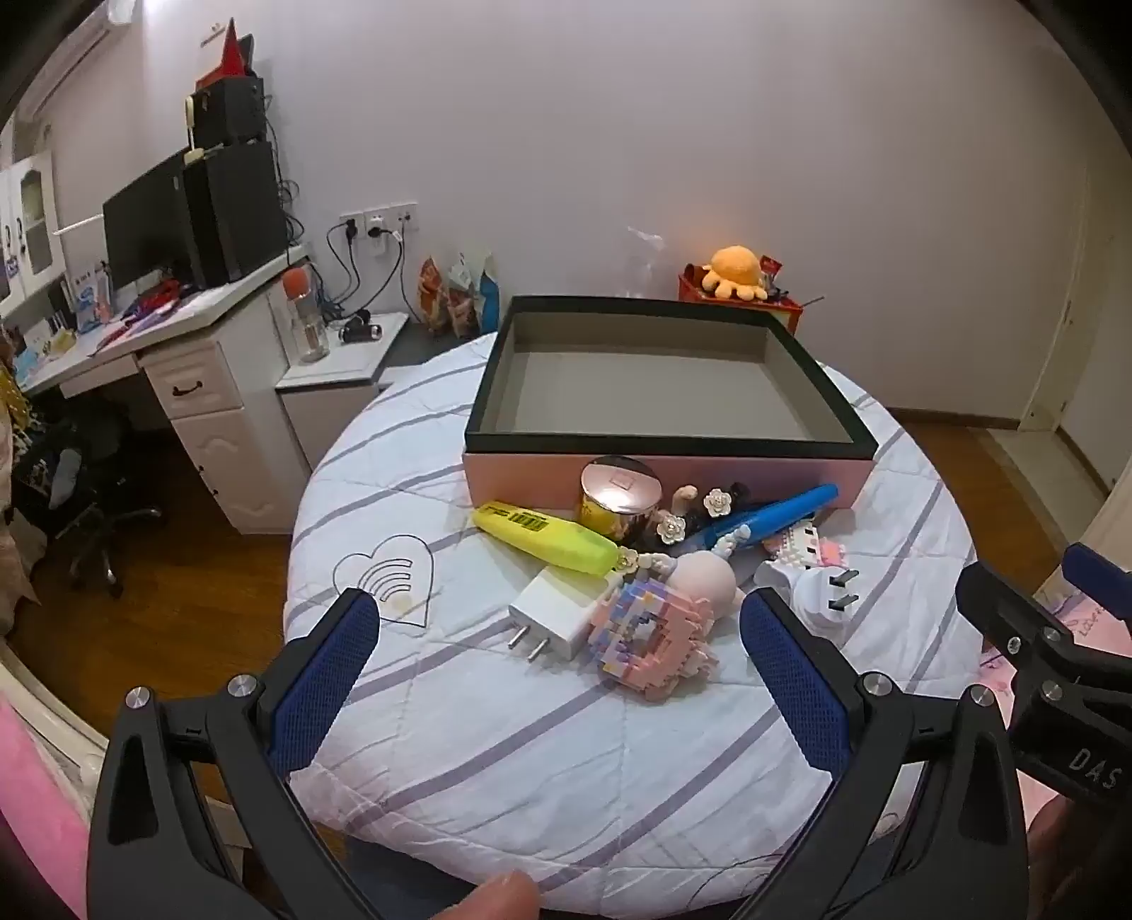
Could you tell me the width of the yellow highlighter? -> 1.0 in.
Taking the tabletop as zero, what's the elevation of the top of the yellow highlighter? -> 1.5 in.
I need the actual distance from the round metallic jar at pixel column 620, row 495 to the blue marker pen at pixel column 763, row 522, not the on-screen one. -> 3.5 in.
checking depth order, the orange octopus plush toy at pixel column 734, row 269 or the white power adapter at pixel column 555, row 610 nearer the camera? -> The white power adapter.
